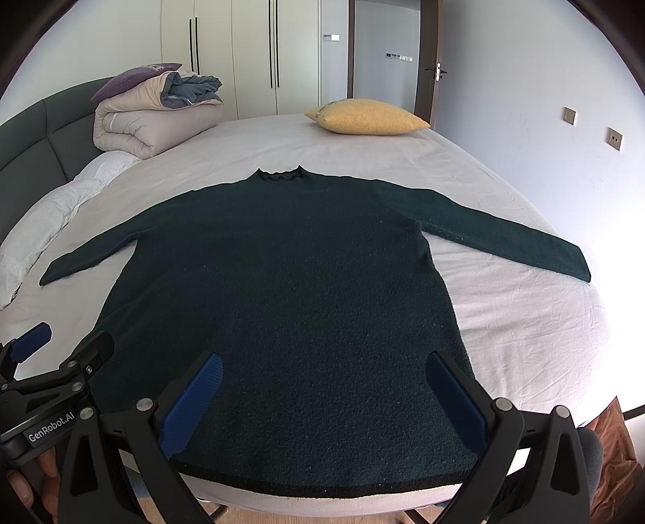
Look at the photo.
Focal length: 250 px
Operator: How far apart are the surface at (243, 142) and the surface at (304, 479) in real space, point to point? Answer in cm. Leave out the unit.
Robot: 93.2
Operator: Estimate the true distance between the surface at (213, 81) and the surface at (237, 468). Answer in cm. Leave out the unit.
Robot: 168.5
Operator: Distance, the surface at (261, 473) to the surface at (333, 209)? Answer in cm. Leave out the unit.
Robot: 33.2
Operator: Camera distance of the surface at (304, 479)? Answer in cm. Leave out the unit.
Robot: 12.5
Operator: camera to the surface at (237, 468) distance pls
Answer in cm. Leave out the unit.
Robot: 12.7
Operator: From this vantage point, how far off is the surface at (261, 473)? Answer in cm. Leave out the unit.
Robot: 12.6
Operator: distance from camera to the surface at (333, 209)? Answer in cm. Leave out the unit.
Robot: 35.5
